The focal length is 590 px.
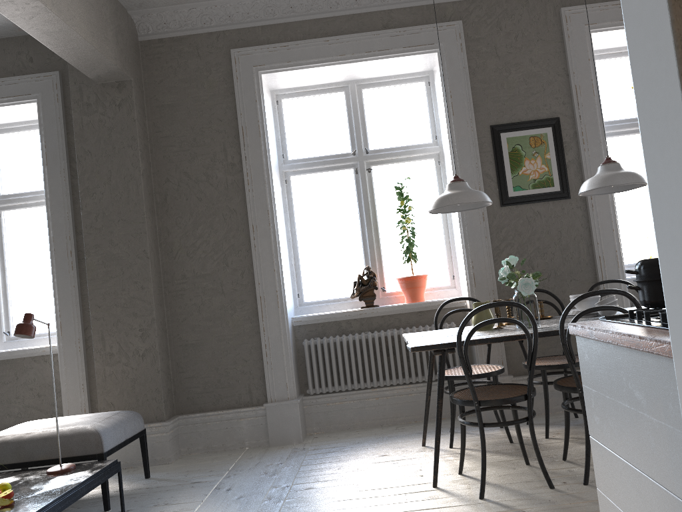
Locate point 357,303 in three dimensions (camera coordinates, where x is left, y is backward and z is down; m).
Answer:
(0.07, -4.74, 0.38)

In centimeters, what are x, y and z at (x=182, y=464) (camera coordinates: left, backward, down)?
(127, -407, 144)

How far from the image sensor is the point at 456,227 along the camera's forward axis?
4540 millimetres

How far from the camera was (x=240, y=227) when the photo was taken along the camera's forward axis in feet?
14.5

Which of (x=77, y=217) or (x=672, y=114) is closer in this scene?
(x=672, y=114)

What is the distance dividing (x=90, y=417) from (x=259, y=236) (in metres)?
1.64

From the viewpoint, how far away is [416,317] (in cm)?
457

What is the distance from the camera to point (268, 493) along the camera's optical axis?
3.23m

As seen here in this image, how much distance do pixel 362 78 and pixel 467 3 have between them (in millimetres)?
989

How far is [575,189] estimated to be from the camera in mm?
4384

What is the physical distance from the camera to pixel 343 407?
4527 mm

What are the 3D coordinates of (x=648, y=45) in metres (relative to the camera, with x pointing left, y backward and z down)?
(-0.53, -1.11, -0.40)

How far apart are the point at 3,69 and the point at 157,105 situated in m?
1.24

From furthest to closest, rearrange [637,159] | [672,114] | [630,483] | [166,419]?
[637,159] > [166,419] > [630,483] > [672,114]

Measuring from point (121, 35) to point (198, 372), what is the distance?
2.49m

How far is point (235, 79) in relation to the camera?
4458mm

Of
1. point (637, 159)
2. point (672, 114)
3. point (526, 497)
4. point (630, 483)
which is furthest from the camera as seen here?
point (637, 159)

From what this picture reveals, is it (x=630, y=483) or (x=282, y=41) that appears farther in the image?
(x=282, y=41)

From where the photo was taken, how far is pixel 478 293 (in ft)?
14.2

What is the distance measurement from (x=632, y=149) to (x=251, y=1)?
20.0 ft

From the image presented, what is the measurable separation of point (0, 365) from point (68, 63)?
7.85 feet

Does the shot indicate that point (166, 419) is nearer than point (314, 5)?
Yes

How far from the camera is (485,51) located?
446 centimetres
